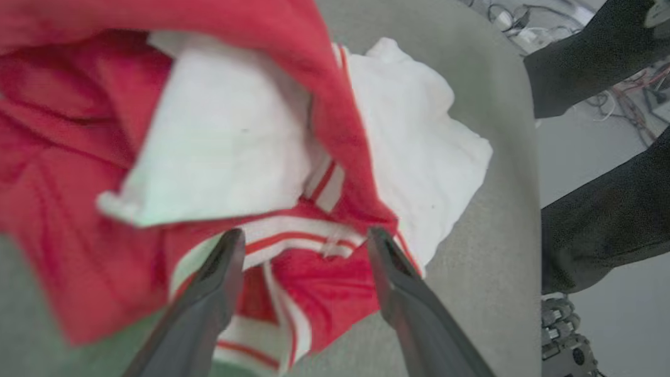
pixel (226,369) distance to camera (centimetres): 12.9
line length pixel (226,369) to pixel (304,370) (centimetres): 3.5
pixel (524,256) depth estimate (centimetres): 24.9
pixel (432,124) depth value (centimetres): 23.1
closer to camera (pixel (380,244) vs pixel (304,370)): pixel (380,244)
farther from viewpoint pixel (372,356) vs pixel (251,328): pixel (372,356)
